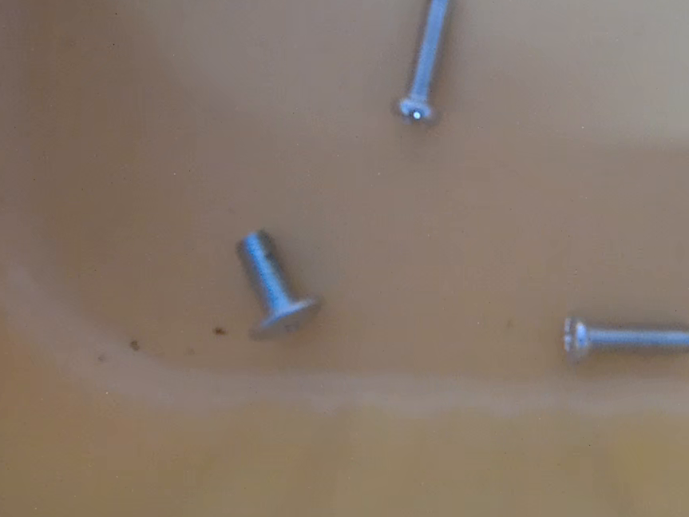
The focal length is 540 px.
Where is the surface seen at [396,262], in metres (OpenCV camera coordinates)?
(0.009, 0.001, 0.091)

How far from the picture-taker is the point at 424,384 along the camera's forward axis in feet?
0.30

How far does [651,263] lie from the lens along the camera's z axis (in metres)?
0.08

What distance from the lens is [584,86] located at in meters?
0.08

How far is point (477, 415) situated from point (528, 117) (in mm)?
47

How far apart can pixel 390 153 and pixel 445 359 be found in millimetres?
34

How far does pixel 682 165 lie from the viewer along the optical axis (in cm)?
7.7

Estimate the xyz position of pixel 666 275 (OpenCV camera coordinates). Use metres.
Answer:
(0.054, 0.003, 0.080)

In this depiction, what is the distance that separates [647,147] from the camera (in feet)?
0.26

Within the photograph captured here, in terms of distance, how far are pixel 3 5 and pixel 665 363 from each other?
119 mm

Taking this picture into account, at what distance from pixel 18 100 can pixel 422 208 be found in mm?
66

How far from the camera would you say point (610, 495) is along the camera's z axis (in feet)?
0.23

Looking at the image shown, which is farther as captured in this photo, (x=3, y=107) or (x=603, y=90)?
(x=3, y=107)

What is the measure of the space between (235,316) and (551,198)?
56 millimetres

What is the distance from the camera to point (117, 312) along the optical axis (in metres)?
0.10

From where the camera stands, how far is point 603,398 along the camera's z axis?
0.08 meters

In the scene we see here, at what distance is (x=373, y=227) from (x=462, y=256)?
0.01 meters

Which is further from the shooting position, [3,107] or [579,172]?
[3,107]

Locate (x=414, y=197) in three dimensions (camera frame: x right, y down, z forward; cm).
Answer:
(1.2, -0.9, 8.9)

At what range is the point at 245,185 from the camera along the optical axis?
0.313 feet
